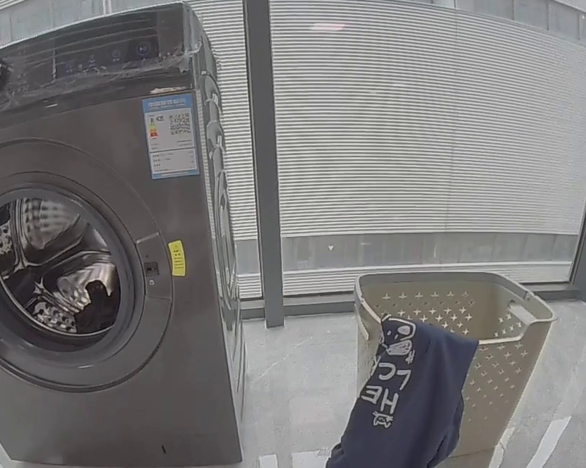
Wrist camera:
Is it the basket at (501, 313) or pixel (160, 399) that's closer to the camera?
Pixel (160, 399)

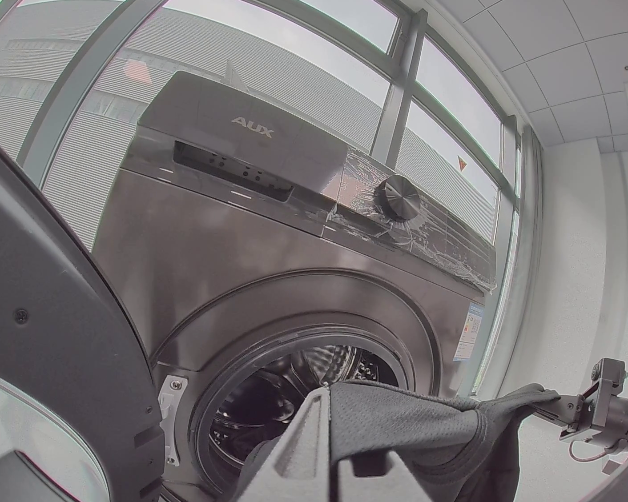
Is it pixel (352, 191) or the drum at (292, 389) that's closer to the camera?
Pixel (352, 191)

